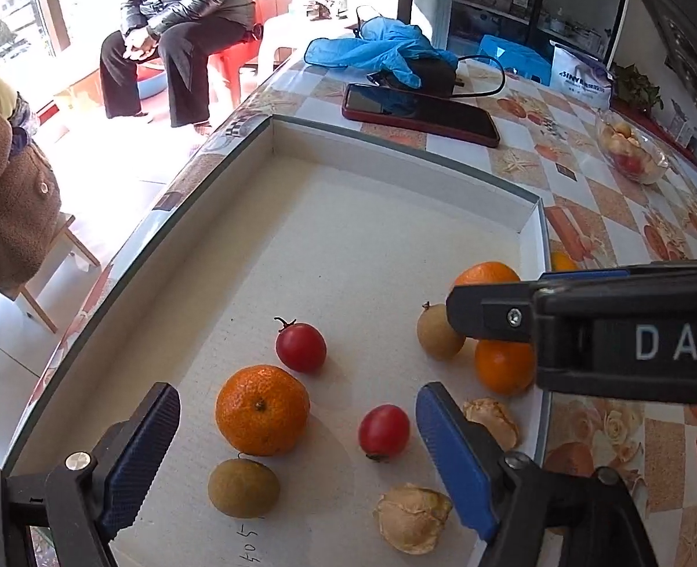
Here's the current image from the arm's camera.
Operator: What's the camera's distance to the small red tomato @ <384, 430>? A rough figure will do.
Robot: 13 cm.
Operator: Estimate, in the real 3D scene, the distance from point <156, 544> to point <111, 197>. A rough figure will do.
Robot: 126 cm.
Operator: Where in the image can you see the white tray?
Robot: <363, 245>
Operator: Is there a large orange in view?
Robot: Yes.
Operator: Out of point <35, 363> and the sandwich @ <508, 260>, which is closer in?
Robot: Not found.
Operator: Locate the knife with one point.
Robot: Not in this picture.
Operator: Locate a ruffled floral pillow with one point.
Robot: Not in view.
